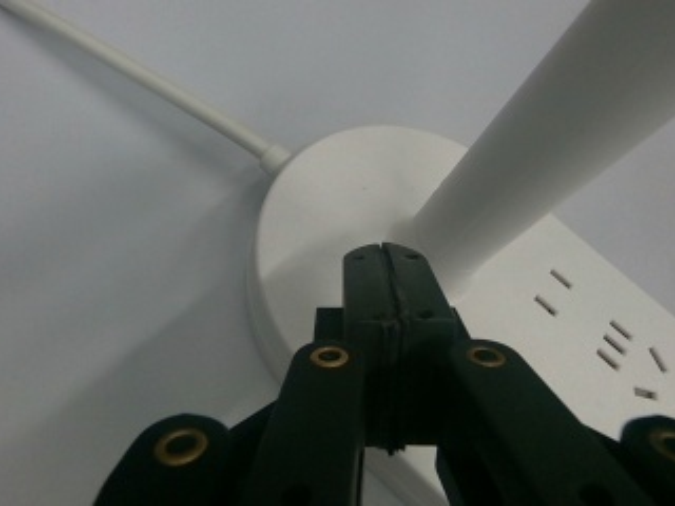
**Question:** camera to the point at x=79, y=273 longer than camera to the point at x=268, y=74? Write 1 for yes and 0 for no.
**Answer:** 0

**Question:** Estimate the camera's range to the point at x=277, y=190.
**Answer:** 5.2 inches

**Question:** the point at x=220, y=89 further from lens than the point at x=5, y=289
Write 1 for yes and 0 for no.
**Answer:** 1

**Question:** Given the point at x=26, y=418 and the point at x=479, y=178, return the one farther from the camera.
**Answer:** The point at x=26, y=418

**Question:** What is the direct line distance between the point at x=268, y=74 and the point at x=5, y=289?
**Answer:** 4.9 inches

